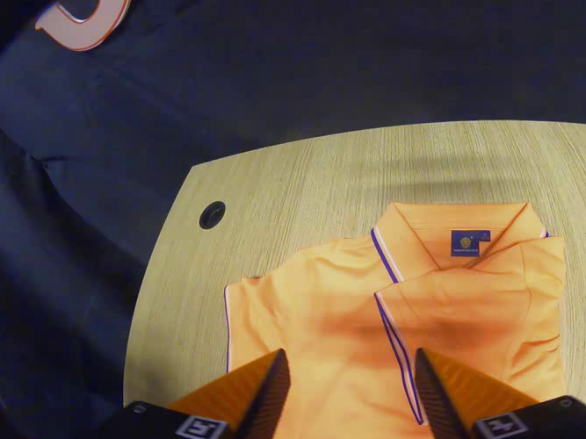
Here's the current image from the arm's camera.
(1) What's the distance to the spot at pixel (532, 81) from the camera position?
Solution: 8 in
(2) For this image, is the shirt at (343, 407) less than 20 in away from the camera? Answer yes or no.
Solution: yes
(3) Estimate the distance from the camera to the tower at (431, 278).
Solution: I can't tell, because I don't see any tower.
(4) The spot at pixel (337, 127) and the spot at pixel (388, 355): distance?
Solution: 14 in
